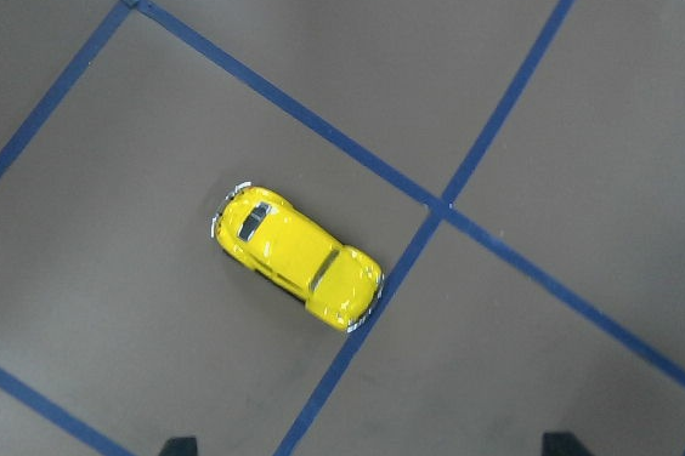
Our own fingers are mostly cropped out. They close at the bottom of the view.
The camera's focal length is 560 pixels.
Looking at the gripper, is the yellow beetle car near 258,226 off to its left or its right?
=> Pretty sure it's left.
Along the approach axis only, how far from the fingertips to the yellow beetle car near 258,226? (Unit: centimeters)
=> 17.3 centimeters from the fingertips.
